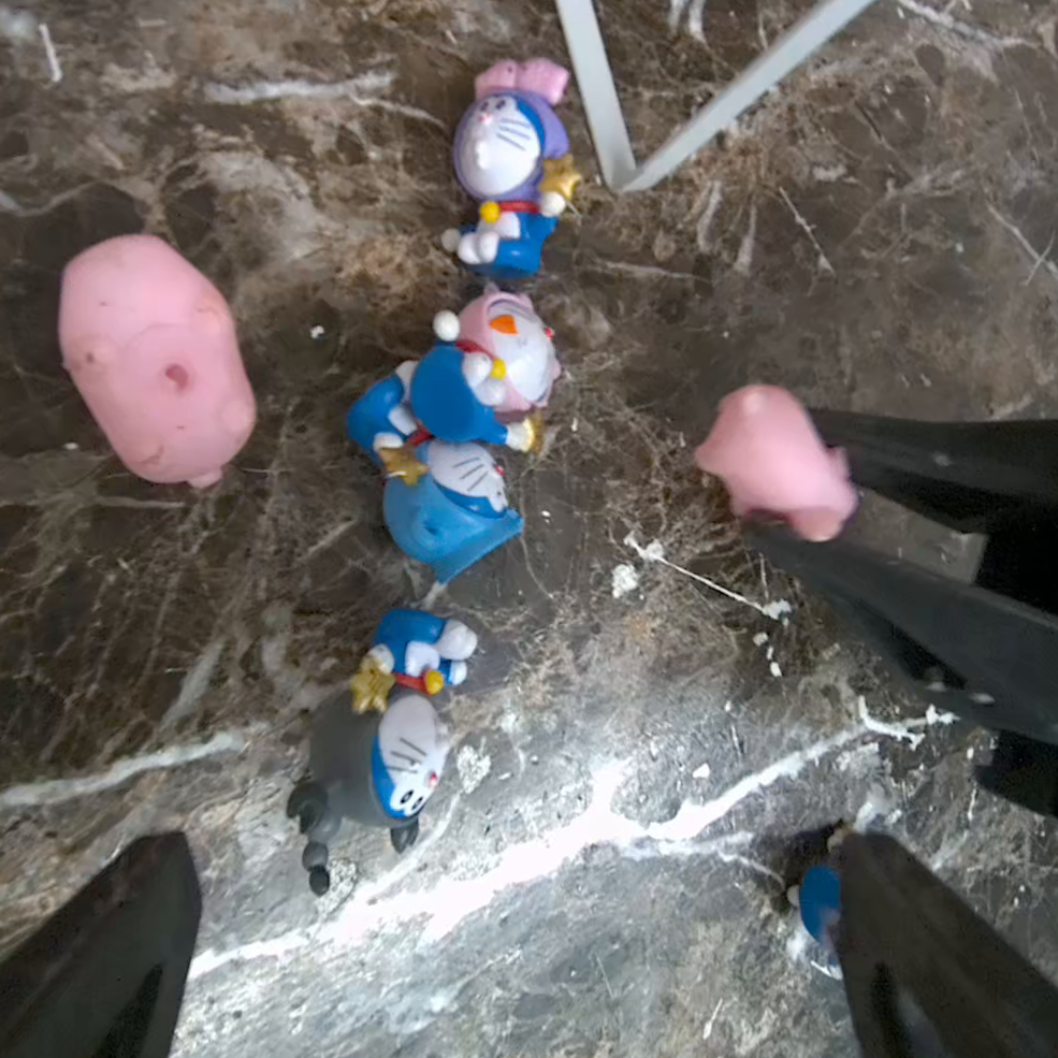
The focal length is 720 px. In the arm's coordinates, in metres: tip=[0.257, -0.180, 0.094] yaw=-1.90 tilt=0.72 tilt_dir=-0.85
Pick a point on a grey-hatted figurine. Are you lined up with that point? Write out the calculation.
Grey-hatted figurine: pixel (380, 753)
Where the gripper would land if lowered straight down: (400, 763)
Error right in the image ≈ -0.004 m
Error up in the image ≈ 0.002 m
Image right, in the arm's axes = (cos(yaw), sin(yaw)) = (cos(-1.90), sin(-1.90)) = (-0.323, -0.946)
Image up, in the arm's axes = (-sin(yaw), cos(yaw)) = (0.946, -0.323)
Move = error right * image right + error up * image up = -0.004 * (-0.323, -0.946) + 0.002 * (0.946, -0.323) = (0.003, 0.003) m
Goal = tip + move = (0.257, -0.180) + (0.003, 0.003) = (0.260, -0.177) m
Distance to move = sqrt(0.003^2 + 0.003^2) = 0.004 m
Lined up (within 0.02 m)? 0.004 < 0.02, so yes
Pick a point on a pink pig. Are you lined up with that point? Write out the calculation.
Pink pig: pixel (150, 356)
Where the gripper would land if lowered straight down: (400, 763)
Error right in the image ≈ -0.050 m
Error up in the image ≈ 0.075 m
Image right, in the arm's axes = (cos(yaw), sin(yaw)) = (cos(-1.90), sin(-1.90)) = (-0.323, -0.946)
Image up, in the arm's axes = (-sin(yaw), cos(yaw)) = (0.946, -0.323)
Move = error right * image right + error up * image up = -0.050 * (-0.323, -0.946) + 0.075 * (0.946, -0.323) = (0.087, 0.023) m
Goal = tip + move = (0.257, -0.180) + (0.087, 0.023) = (0.344, -0.157) m
Distance to move = sqrt(0.087^2 + 0.023^2) = 0.090 m
Lined up (within 0.02 m)? 0.090 >= 0.02, so no
